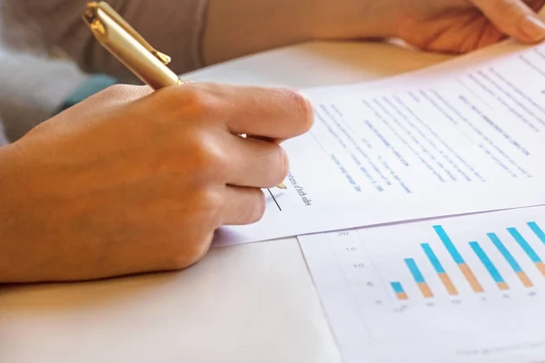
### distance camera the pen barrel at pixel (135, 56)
I'd estimate 18.8 inches.

